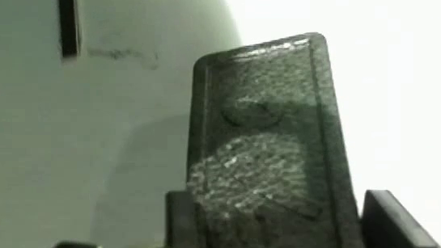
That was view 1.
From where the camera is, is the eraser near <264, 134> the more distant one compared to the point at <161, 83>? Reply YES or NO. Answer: NO
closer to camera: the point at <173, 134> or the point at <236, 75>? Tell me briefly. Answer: The point at <236, 75>, it seems.
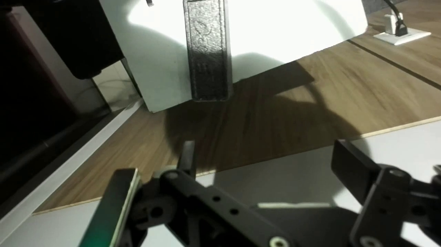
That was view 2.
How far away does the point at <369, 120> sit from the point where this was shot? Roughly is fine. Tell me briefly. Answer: Roughly 0.43 metres.
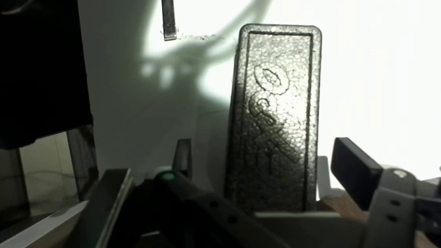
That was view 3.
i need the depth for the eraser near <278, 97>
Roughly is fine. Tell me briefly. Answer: 0.17 metres, roughly.
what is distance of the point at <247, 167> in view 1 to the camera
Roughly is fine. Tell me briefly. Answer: Somewhere near 0.19 metres.
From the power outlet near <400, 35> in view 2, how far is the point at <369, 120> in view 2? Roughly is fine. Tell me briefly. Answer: 0.43 metres or so.
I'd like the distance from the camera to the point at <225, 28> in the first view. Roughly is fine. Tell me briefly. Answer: 0.28 metres or so.
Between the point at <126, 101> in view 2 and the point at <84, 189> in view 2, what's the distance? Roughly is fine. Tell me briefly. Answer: 0.88 metres
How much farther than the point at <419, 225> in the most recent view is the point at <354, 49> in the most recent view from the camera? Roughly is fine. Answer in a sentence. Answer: That's about 0.08 metres.
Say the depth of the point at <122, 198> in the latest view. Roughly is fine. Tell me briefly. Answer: Somewhere near 0.10 metres.
